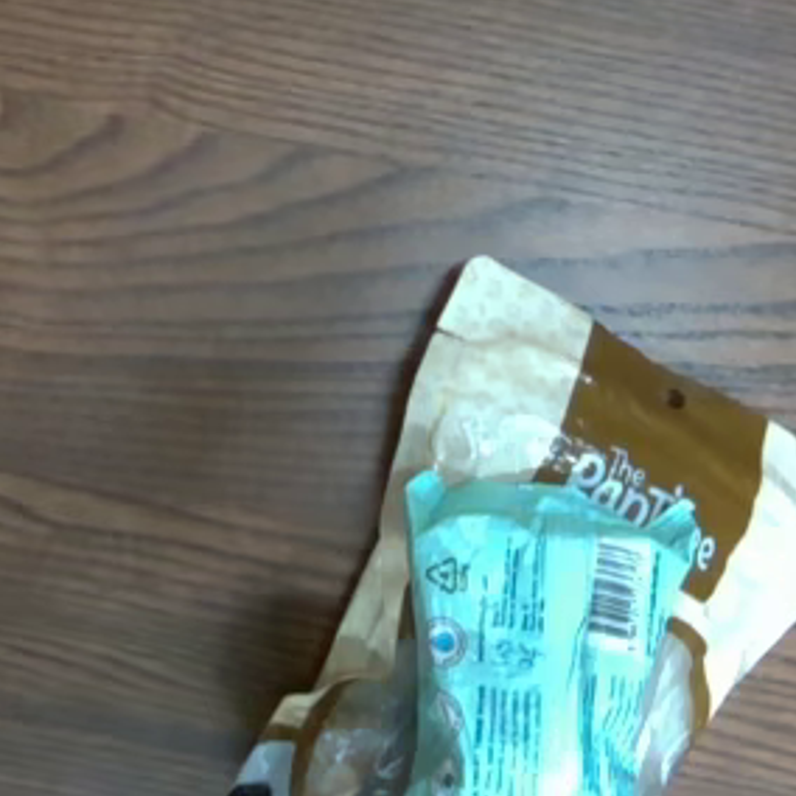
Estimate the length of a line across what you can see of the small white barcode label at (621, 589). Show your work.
True span ~ 2.9 cm
Edges: (614, 650), (627, 541)
Span in pixels = sqrt((627 - 614)**2 + (650 - 541)**2) = 110 px
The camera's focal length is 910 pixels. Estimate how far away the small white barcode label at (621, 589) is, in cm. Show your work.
Depth = focal length * true span / span in pixels = 910 * 2.9 / 110 = 24.0 cm
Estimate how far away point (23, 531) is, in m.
0.297
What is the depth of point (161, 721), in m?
0.298
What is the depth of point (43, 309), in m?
0.296
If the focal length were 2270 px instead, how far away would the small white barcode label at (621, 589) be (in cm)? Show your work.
Depth = focal length * true span / span in pixels = 2270 * 2.9 / 110 = 59.8 cm
